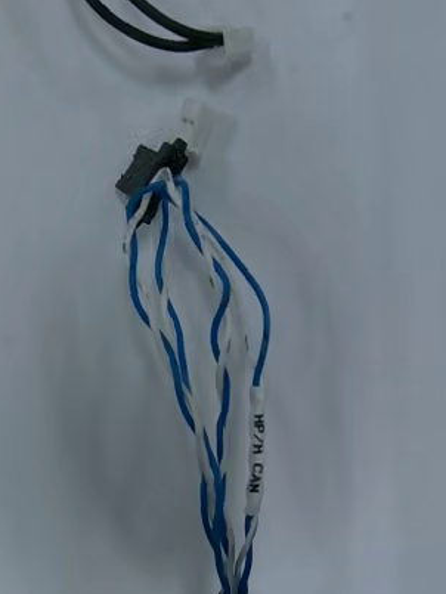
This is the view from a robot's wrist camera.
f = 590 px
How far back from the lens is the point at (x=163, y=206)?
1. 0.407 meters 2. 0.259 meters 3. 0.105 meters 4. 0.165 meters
3
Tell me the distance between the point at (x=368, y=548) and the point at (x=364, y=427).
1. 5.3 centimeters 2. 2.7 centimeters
2
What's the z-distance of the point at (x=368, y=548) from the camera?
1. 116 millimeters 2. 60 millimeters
1
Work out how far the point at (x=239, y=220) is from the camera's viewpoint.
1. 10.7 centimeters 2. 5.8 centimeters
1
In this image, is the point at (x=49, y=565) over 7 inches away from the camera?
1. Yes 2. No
2
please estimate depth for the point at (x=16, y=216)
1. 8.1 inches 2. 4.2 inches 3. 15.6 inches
2
